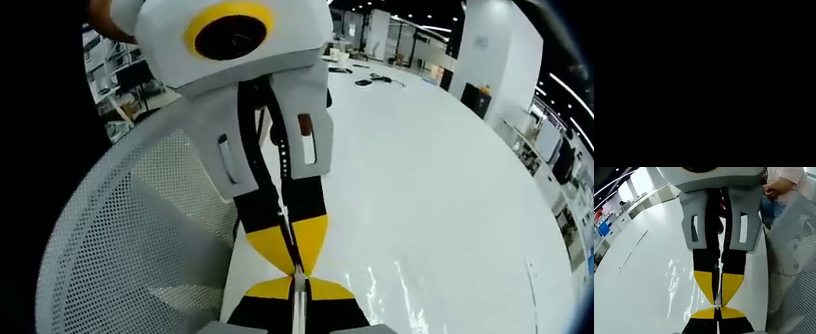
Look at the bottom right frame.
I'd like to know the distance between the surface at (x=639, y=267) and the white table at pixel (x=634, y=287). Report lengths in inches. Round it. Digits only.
3

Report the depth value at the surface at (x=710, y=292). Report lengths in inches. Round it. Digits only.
5

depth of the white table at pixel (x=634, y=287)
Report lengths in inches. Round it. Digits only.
12

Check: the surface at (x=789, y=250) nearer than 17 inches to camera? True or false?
True.

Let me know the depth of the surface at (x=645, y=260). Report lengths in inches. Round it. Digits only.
14

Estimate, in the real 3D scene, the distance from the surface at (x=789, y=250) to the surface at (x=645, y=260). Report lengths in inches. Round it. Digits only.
18

